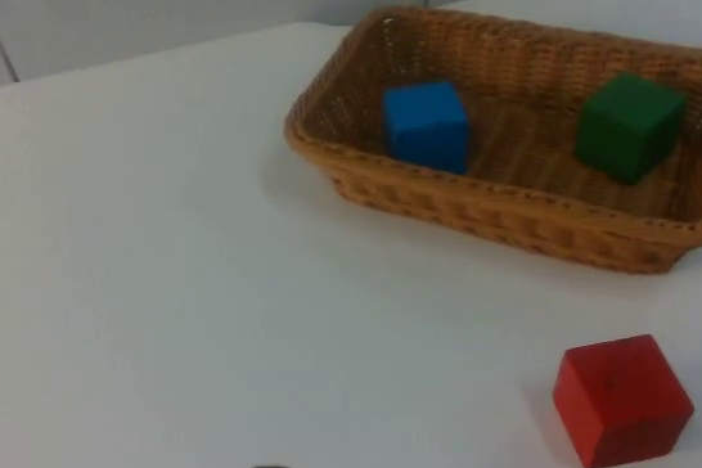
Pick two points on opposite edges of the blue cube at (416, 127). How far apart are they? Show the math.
True span ≈ 5.6 cm
Endpoints: (386, 127), (468, 127)
Span in the image = 468 - 386 = 82 px
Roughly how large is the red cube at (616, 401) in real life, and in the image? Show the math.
True span ≈ 6.6 cm
Endpoints: (559, 413), (683, 389)
Span in the image = √((683 - 559)² + (413 - 389)²) = 126 px
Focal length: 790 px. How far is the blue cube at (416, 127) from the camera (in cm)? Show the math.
Distance = focal length · true span / span in the image = 790 · 5.6 / 82 = 54.0 cm
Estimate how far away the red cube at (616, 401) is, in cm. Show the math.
Distance = focal length · true span / span in the image = 790 · 6.6 / 126 = 41.4 cm
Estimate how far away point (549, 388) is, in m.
0.468
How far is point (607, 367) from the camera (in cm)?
41.7
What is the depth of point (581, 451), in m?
0.432
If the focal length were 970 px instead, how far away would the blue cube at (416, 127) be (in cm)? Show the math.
Distance = focal length · true span / span in the image = 970 · 5.6 / 82 = 66.2 cm
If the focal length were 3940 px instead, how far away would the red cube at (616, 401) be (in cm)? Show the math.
Distance = focal length · true span / span in the image = 3940 · 6.6 / 126 = 206.4 cm
